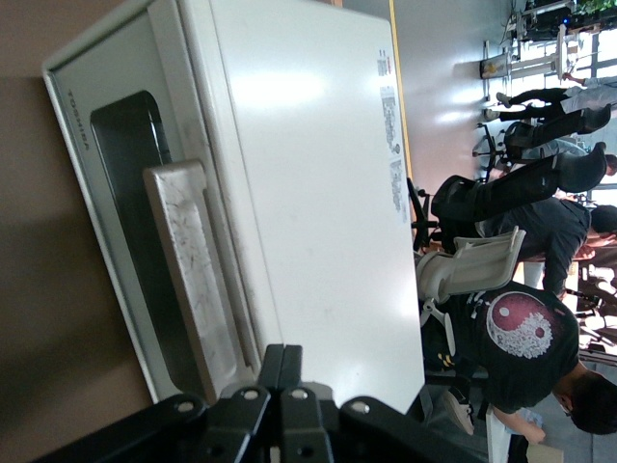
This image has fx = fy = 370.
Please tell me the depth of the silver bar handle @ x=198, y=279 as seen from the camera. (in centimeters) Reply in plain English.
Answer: The distance from the camera to the silver bar handle @ x=198, y=279 is 19.1 centimeters.
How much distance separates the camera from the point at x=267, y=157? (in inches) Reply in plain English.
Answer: The depth of the point at x=267, y=157 is 7.7 inches.
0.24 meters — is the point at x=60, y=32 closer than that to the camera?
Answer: No
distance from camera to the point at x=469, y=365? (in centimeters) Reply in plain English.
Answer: In camera coordinates, the point at x=469, y=365 has a depth of 168.5 centimeters.
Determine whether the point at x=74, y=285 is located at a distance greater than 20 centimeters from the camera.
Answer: Yes
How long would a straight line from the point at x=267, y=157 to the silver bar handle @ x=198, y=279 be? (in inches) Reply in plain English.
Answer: The point at x=267, y=157 and the silver bar handle @ x=198, y=279 are 2.9 inches apart.
